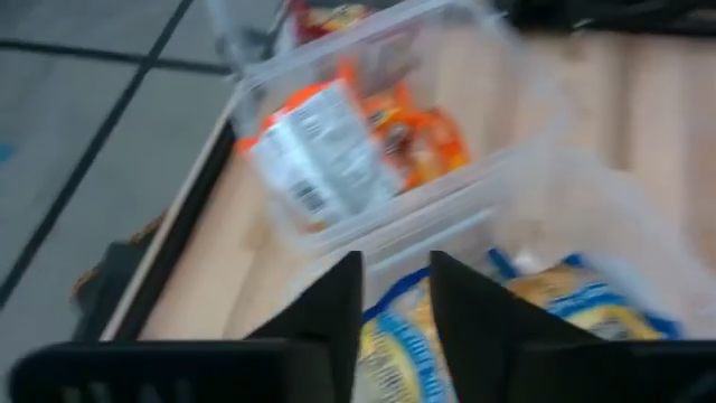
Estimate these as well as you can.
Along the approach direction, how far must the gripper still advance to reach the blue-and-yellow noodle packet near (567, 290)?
About 0.129 m along the axis.
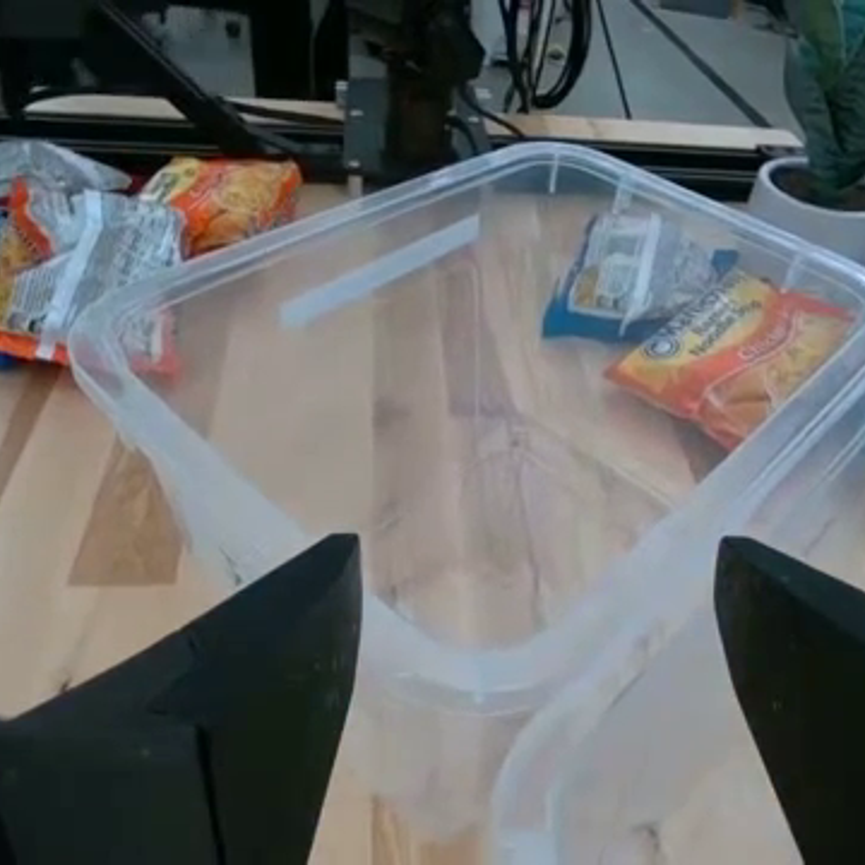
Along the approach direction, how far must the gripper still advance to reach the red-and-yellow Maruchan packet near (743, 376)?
About 0.295 m along the axis.
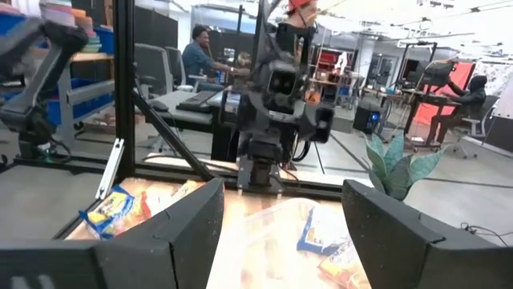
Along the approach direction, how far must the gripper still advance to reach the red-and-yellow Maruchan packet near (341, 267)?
About 0.256 m along the axis.
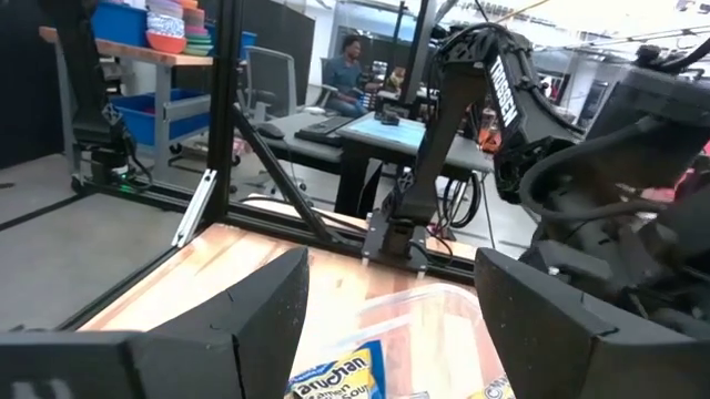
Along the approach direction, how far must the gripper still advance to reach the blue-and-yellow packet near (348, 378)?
About 0.123 m along the axis.
